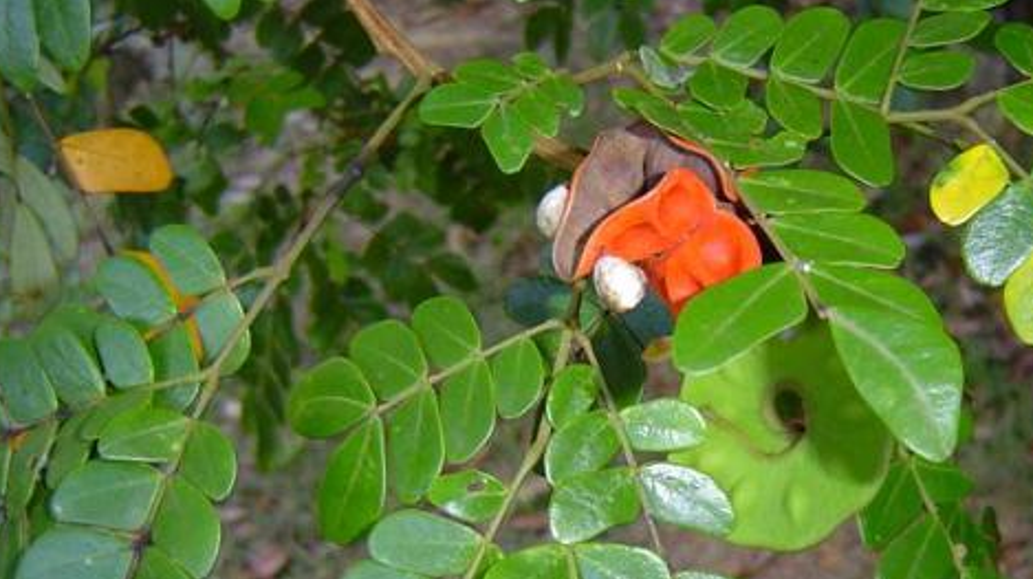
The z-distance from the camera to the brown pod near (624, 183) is 51.7cm.
